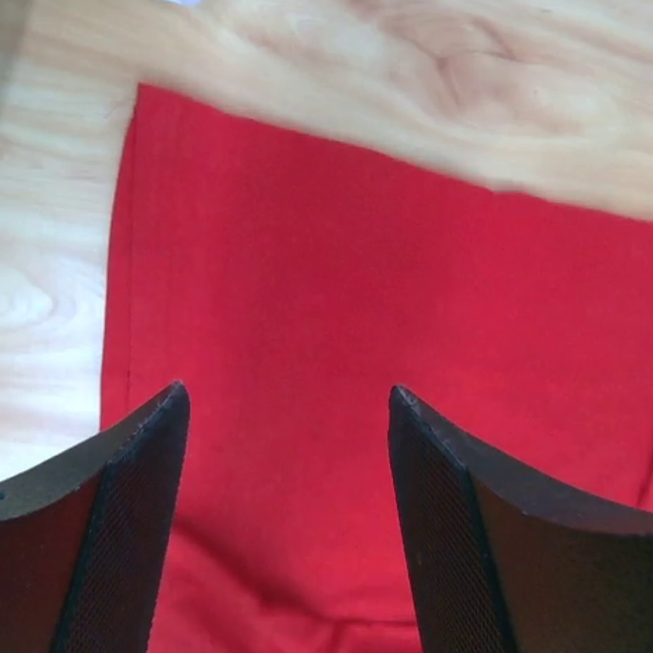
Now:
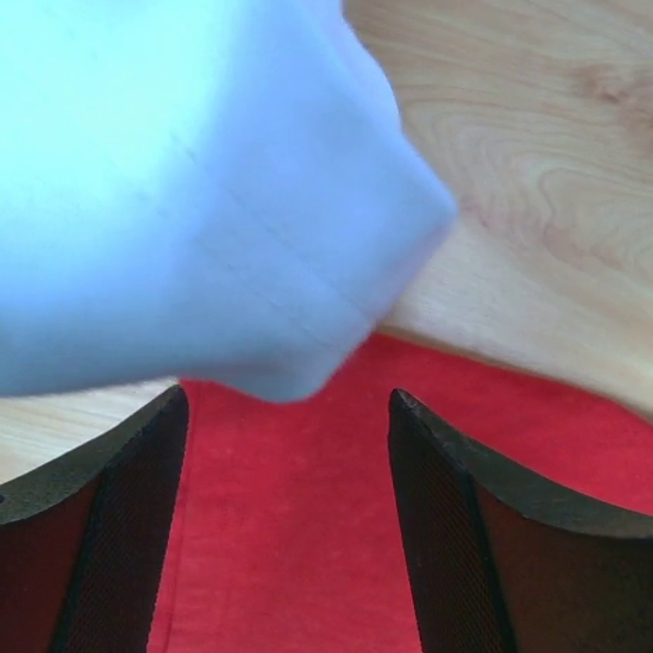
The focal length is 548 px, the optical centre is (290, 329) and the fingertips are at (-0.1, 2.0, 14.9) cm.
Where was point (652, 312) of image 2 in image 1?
[376, 93]
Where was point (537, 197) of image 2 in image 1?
[298, 35]
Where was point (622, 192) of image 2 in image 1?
[341, 29]
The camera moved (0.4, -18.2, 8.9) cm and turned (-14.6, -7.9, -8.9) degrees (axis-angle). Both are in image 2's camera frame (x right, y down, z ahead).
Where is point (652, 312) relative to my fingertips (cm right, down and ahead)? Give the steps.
Same point in image 1: (376, 93)
Lens distortion: small
Corrected for the turn = (376, 93) rotated by (14.6, 7.9, 8.9) degrees = (533, -84)
Parallax in y = -84 - 312 = -396 px
Pixels from centre = -84 - 329 = -413 px
Depth = (focal length × move down - pixels from centre × move ahead) / parallax = (548 × (-18.2) - (-413) × 8.9) / (-396) = (-9973.6 - (-3675.7)) / (-396) = -6297.9 / (-396) = 15.9 cm
Right of the camera ≈ 10.7 cm
Down from the camera ≈ -0.5 cm
From the fingertips = (right, down, depth) - fingertips = (10.7, -0.5, 15.9) - (-0.1, 2.0, 14.9) = (10.8, -2.5, 1.0) cm
Between the fingers? no
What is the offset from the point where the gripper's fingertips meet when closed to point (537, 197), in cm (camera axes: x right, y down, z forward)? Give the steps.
Same point in image 1: (298, 35)
Lens distortion: small
Corrected for the turn = (298, 35) rotated by (14.6, 7.9, 8.9) degrees = (452, -174)
Parallax in y = -174 - 197 = -371 px
Pixels from centre = -174 - 329 = -503 px
Depth = (focal length × move down - pixels from centre × move ahead) / parallax = (548 × (-18.2) - (-503) × 8.9) / (-371) = (-9973.6 - (-4476.7)) / (-371) = -5496.9 / (-371) = 14.8 cm
Right of the camera = (x - centre x) × depth / focal length = (537 - 290) × 14.8 / 548 = 6.7 cm
Down from the camera = (y - centre y) × depth / focal length = (197 - 329) × 14.8 / 548 = -3.6 cm
From the fingertips = (right, down, depth) - fingertips = (6.7, -3.6, 14.8) - (-0.1, 2.0, 14.9) = (6.8, -5.6, -0.1) cm
Between the fingers? no
